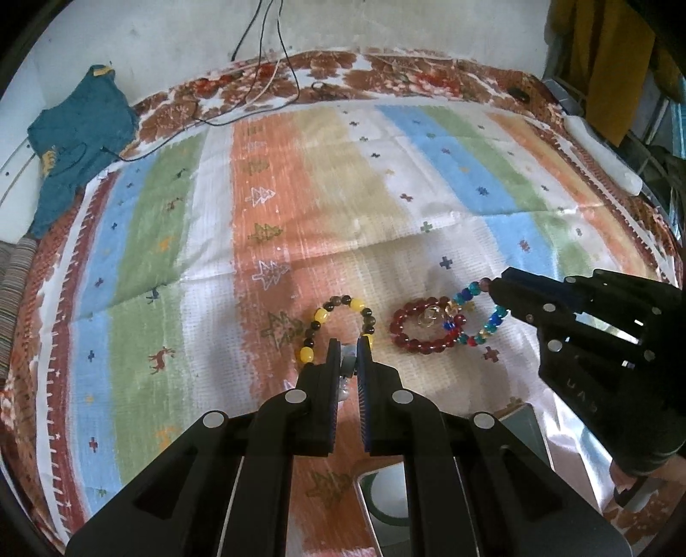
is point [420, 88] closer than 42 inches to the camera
Yes.

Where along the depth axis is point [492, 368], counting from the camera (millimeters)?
About 227 millimeters.

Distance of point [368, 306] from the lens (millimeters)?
About 265 millimeters.

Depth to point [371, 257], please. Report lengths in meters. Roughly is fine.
About 0.29 meters.

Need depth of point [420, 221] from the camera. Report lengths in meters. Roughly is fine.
About 0.32 meters.

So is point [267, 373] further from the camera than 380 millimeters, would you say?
No.

